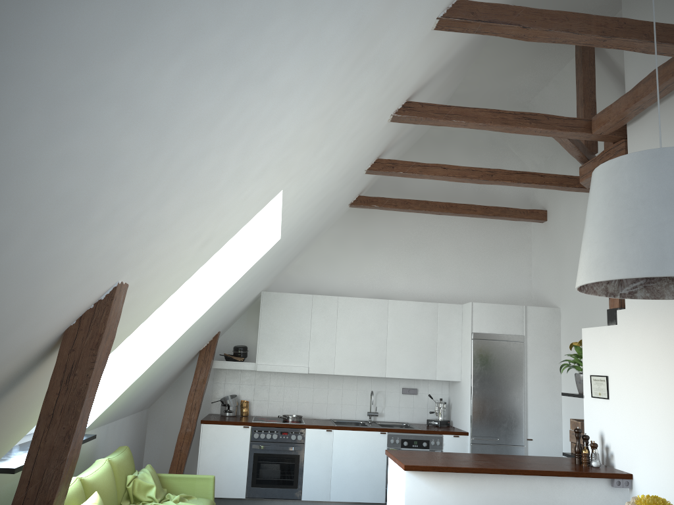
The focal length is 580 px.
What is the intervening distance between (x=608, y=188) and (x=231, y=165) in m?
1.52

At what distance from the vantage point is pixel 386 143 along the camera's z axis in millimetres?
5587

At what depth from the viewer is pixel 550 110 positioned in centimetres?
677

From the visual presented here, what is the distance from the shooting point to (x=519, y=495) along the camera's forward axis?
415 centimetres

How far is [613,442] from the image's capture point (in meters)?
4.48

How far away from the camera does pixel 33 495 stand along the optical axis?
2173 millimetres

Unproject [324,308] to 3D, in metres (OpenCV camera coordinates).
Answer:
(-0.15, 0.66, 6.83)

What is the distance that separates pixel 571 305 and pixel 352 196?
9.07 feet

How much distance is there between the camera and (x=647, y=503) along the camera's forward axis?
222 centimetres

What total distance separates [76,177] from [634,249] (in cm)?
189

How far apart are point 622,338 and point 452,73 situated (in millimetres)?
2771

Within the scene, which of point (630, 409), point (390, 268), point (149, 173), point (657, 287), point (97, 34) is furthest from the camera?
point (390, 268)

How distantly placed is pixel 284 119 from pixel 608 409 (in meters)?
3.64

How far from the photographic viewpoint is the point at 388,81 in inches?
138

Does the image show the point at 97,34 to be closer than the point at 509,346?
Yes

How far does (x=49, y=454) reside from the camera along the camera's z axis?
2203mm

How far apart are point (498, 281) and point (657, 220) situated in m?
5.55

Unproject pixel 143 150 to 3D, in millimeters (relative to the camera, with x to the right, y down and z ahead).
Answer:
(-544, -285, 1638)

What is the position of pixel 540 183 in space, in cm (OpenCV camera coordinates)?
(209, -70, 597)

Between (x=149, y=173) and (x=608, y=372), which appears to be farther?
(x=608, y=372)

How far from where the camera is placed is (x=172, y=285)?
10.2 ft

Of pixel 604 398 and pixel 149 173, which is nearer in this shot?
pixel 149 173

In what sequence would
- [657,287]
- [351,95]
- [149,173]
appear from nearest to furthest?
1. [149,173]
2. [657,287]
3. [351,95]
